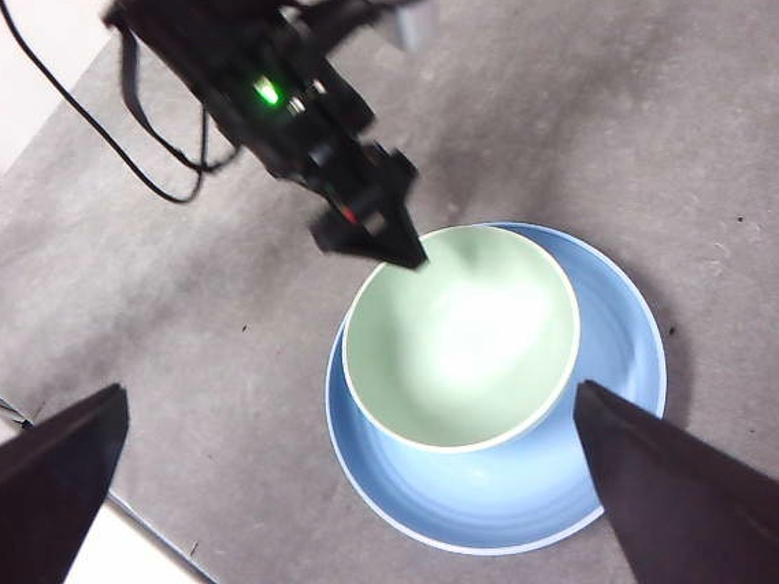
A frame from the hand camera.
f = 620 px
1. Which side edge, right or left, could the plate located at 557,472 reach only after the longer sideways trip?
left
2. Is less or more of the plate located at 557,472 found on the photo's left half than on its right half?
less
